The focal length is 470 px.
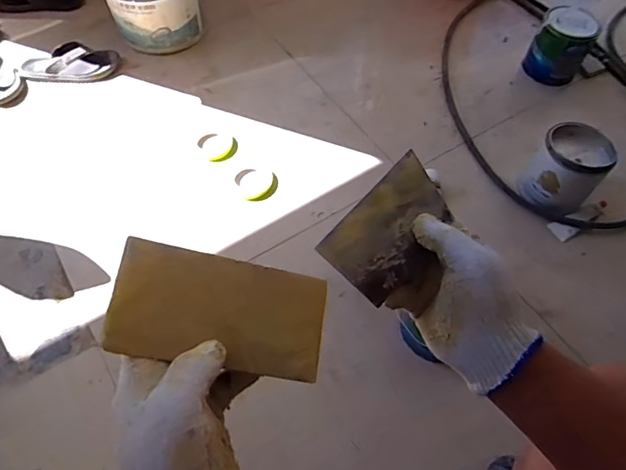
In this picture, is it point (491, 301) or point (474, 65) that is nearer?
point (491, 301)

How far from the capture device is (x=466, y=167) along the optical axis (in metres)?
1.250

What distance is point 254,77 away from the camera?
1.368 m

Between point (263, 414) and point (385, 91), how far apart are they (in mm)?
941

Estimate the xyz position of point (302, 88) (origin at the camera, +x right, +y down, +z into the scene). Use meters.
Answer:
(-0.030, -0.428, 1.374)

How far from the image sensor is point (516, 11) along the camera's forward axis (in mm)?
1471

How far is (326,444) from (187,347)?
59.7cm

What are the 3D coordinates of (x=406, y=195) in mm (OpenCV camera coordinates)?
(84, -35, 424)

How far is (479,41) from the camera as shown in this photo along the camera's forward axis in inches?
58.50

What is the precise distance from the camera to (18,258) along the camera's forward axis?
3.474 feet

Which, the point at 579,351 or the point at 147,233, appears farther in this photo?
the point at 147,233

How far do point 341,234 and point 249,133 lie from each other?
0.920 meters

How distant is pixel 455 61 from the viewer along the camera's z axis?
1.508 m

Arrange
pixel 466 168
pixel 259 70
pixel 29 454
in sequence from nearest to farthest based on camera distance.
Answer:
pixel 29 454 → pixel 466 168 → pixel 259 70

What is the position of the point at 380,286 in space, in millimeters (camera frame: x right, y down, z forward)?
(57, 44, 403)

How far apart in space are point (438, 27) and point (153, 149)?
1.212 m

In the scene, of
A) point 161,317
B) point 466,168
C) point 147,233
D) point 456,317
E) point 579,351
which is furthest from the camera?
point 466,168

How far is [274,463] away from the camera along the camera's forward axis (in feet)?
2.740

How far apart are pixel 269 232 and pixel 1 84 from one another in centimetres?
90.6

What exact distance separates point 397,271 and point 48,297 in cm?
88.4

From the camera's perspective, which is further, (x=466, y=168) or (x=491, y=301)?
(x=466, y=168)

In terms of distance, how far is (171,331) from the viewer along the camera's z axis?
1.127 ft

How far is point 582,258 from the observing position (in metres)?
1.136
